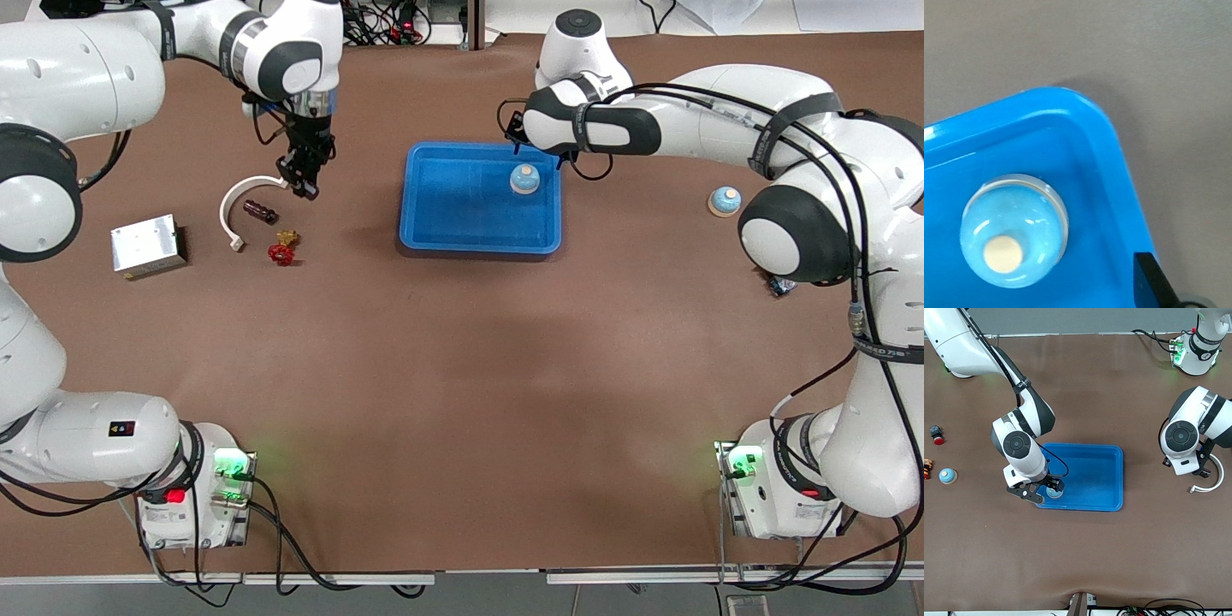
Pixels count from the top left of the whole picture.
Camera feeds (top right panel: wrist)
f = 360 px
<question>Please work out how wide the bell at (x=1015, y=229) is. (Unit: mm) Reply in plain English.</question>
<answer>The width across the bell at (x=1015, y=229) works out to 61 millimetres.</answer>
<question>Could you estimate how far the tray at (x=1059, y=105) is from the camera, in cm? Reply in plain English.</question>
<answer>Relative to the camera, the tray at (x=1059, y=105) sits at a depth of 18.4 centimetres.</answer>
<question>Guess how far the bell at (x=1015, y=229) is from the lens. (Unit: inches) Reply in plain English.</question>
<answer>The distance between the lens and the bell at (x=1015, y=229) is 7.4 inches.</answer>
